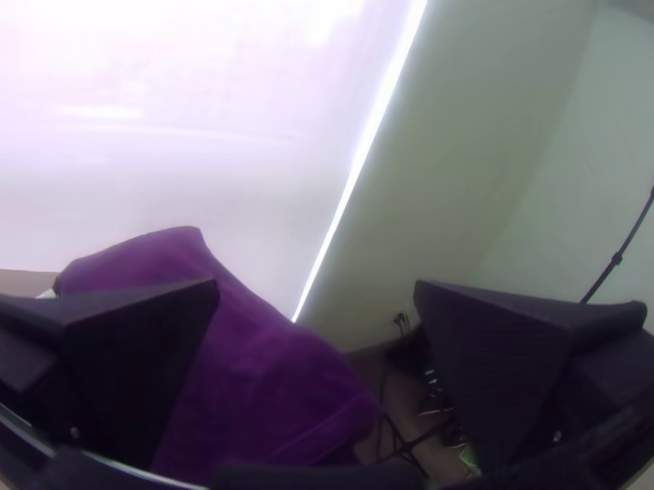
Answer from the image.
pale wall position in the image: (x=519, y=127)
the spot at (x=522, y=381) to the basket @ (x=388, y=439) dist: Not in frame
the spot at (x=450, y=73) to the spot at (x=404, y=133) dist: 20.3 cm
